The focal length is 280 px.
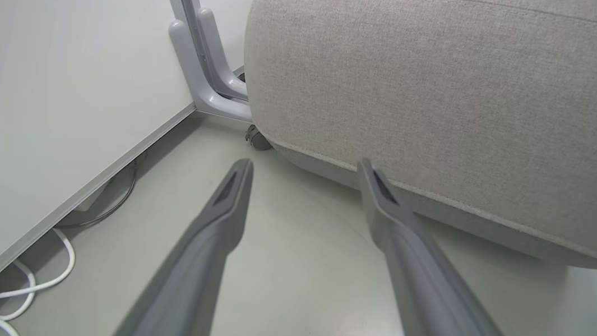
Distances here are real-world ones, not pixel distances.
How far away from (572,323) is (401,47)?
0.407 meters

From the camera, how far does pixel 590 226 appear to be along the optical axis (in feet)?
0.815

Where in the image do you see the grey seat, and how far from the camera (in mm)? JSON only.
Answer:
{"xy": [459, 93], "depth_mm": 239}

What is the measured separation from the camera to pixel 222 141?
24.68 inches

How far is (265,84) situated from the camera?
36.7cm

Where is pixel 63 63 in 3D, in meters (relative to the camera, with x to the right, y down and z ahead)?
(-0.315, -0.140, 0.362)

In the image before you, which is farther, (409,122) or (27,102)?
(27,102)

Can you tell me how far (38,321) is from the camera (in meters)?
0.388

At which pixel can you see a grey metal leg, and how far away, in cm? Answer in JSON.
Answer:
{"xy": [197, 66], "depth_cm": 56.1}

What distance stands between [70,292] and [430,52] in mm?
562

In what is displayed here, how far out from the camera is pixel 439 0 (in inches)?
8.77

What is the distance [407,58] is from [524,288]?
35.7 cm

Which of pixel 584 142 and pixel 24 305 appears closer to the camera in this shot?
pixel 584 142

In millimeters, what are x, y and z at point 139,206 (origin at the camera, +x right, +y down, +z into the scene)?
(-288, 69, 517)

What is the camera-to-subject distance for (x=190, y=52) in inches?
21.18

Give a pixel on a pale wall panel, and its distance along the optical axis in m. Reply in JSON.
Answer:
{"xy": [39, 93], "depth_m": 0.350}

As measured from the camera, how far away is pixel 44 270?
43.6cm

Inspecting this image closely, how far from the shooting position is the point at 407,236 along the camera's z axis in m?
0.069

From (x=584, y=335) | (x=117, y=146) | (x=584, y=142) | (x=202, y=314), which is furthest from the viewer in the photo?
(x=117, y=146)

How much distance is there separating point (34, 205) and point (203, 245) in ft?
1.530
